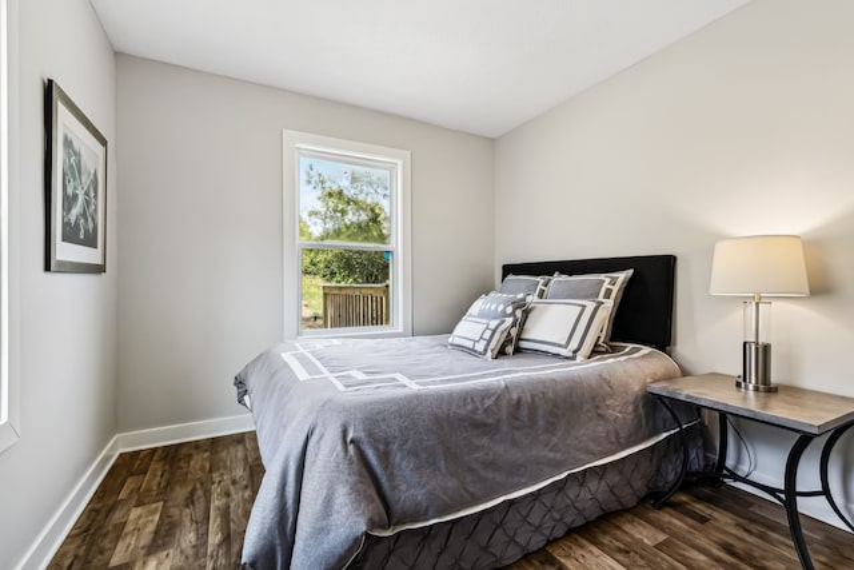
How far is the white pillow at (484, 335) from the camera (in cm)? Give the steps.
Edge pixels: (449, 337), (507, 337)
Real span ≈ 33.5 cm
Apparent span = 507 - 449 = 58 px
Focal length ≈ 390 px
Distance = focal length · real span / apparent span = 390 · 33.5 / 58 = 225.3 cm
